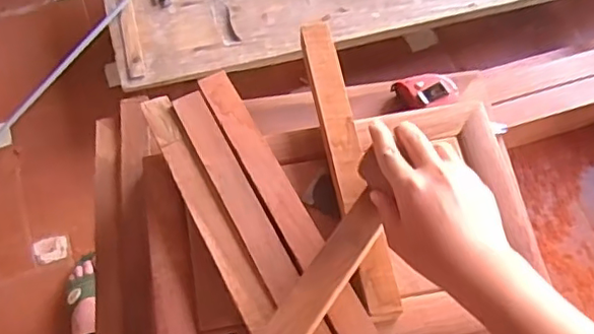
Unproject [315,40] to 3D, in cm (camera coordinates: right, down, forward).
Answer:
(1.9, -14.0, 68.4)

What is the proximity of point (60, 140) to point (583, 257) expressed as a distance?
109.7 centimetres

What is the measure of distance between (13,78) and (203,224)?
3.317 ft

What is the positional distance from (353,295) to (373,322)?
0.03 m

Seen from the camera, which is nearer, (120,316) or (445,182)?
(445,182)

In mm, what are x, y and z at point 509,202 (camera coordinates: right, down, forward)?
(210, 36, 616)

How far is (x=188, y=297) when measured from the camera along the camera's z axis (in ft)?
1.89

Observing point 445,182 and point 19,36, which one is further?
point 19,36

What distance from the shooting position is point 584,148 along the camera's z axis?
1.29 metres

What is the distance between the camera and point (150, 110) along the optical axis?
0.65m

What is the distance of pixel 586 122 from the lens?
4.263ft

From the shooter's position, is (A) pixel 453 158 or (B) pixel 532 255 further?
(B) pixel 532 255

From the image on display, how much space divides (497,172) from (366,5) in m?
0.75

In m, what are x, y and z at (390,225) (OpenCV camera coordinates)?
(0.075, 0.048, 0.496)

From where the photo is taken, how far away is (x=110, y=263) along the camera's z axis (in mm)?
644

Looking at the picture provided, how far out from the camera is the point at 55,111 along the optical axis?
1.34 metres

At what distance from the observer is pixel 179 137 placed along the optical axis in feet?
2.05

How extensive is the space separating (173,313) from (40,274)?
706 mm

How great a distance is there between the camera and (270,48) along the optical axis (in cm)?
128.4

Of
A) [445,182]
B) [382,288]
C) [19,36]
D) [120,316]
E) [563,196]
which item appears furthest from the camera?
[19,36]

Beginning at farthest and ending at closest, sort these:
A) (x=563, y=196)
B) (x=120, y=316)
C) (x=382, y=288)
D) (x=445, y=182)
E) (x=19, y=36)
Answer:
(x=19, y=36), (x=563, y=196), (x=120, y=316), (x=382, y=288), (x=445, y=182)

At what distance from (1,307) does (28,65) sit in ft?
1.88

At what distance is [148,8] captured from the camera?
4.338ft
